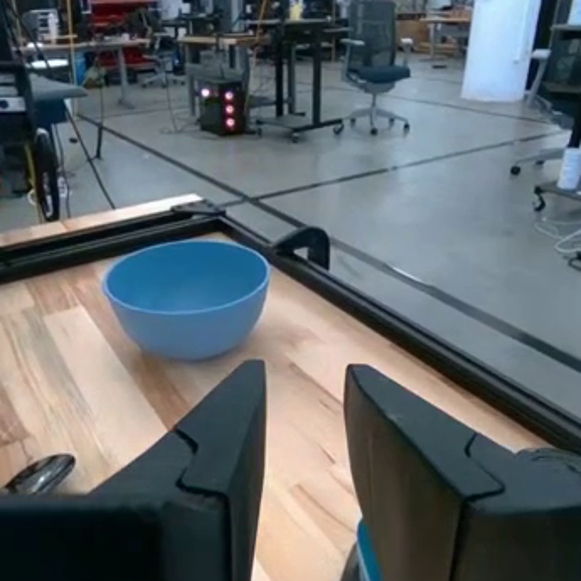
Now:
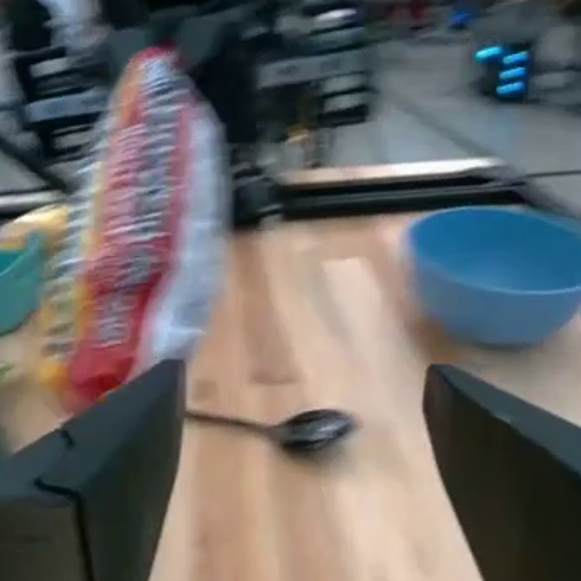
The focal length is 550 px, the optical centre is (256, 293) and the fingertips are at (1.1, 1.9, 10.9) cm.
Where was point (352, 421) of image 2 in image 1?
[68, 465]
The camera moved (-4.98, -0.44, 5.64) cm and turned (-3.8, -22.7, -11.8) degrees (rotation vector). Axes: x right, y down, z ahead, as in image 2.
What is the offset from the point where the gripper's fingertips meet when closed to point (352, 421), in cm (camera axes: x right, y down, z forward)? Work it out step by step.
Match in image 1: (68, 465)
Lens distortion: small
Without the rotation = (68, 465) rotated by (3.8, 22.7, 11.8) degrees = (268, 399)
Parallax in x = 268 − 352 = -84 px
Pixels from centre = 268 − 256 = 12 px
Depth = (focal length × move right − pixels from centre × move ahead) / parallax = (550 × (-4.98) − 12 × 5.64) / (-84) = (-2739 − 67.68) / (-84) = -2806.68 / (-84) = 33.4 cm
Right of the camera = (x − centre x) × depth / focal length = (352 − 256) × 33.4 / 550 = 5.8 cm
Down from the camera = (y − centre y) × depth / focal length = (421 − 293) × 33.4 / 550 = 7.8 cm
From the fingertips = (right, down, depth) − fingertips = (5.8, 7.8, 33.4) − (1.1, 1.9, 10.9) = (4.7, 5.9, 22.5) cm
Would the fingertips close on that exact spot? no
